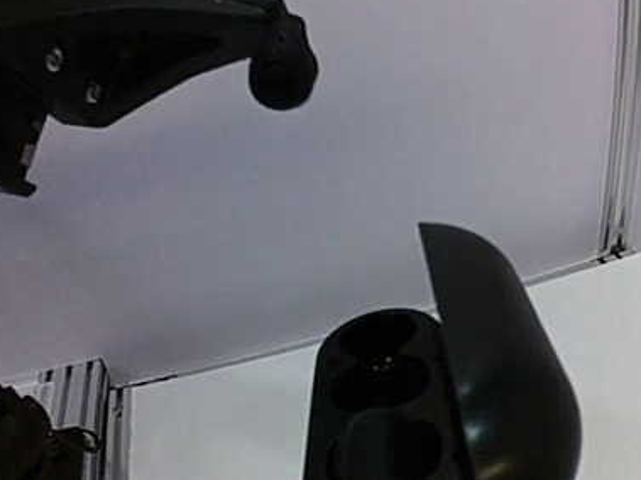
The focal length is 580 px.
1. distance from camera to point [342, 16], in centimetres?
55.9 centimetres, roughly.
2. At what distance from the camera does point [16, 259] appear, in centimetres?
That's 61.8 centimetres.
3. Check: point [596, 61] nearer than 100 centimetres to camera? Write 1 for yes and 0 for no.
1
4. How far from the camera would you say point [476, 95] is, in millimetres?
It's about 632 millimetres away.
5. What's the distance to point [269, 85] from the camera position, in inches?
It's 5.2 inches away.
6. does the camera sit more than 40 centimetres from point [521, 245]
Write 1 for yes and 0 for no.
1
